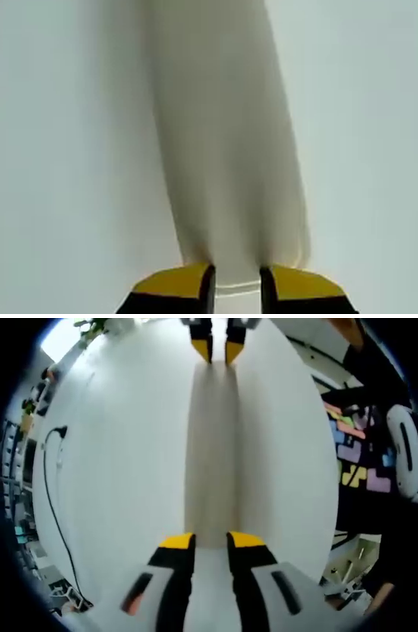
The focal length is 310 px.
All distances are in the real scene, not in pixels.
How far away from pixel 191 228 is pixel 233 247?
1.9 centimetres

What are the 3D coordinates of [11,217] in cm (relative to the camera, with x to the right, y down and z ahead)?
(-12.6, 4.1, 16.4)

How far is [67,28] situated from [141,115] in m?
0.072

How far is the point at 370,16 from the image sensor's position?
0.472 ft

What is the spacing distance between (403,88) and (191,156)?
12.2cm

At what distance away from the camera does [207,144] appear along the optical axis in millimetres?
124

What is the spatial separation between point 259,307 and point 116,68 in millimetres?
149

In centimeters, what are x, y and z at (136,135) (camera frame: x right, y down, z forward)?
(-3.7, -1.0, 15.6)

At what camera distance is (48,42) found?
159mm

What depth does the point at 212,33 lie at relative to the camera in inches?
4.88

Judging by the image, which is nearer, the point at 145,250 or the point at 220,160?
the point at 220,160

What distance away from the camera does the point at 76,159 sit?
0.522 ft

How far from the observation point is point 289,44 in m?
0.148

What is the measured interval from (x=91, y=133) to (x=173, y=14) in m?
0.076

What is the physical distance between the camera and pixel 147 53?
0.506 feet

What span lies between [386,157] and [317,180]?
42mm

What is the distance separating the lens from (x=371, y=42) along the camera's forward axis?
0.473ft

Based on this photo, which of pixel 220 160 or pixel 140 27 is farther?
pixel 140 27

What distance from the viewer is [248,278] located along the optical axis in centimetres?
12.5

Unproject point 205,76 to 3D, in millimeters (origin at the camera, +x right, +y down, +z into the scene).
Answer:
(-1, -33, 124)
